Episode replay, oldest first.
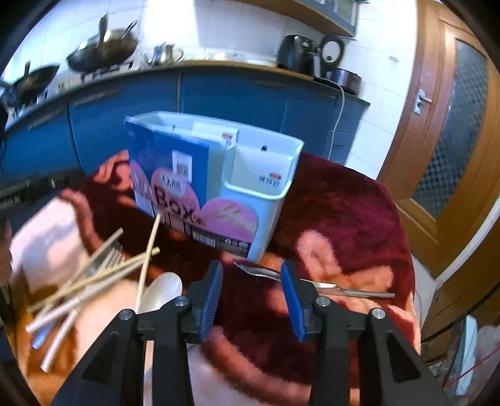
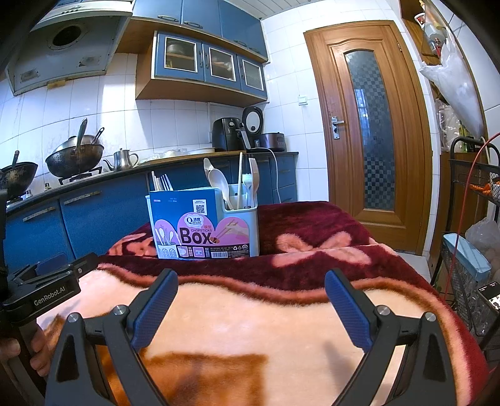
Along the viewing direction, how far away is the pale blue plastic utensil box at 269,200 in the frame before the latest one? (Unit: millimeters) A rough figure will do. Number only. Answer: 148
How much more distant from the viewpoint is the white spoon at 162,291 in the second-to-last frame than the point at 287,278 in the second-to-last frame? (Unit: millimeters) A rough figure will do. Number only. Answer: 36
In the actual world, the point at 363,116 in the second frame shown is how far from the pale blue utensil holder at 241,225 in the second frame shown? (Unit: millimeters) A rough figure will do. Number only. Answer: 1386
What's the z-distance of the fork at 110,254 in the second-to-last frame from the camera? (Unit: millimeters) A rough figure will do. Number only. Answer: 157
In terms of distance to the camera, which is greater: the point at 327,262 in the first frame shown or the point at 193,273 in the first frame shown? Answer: point at 327,262 in the first frame shown
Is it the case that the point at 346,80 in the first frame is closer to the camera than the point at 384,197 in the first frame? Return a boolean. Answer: False
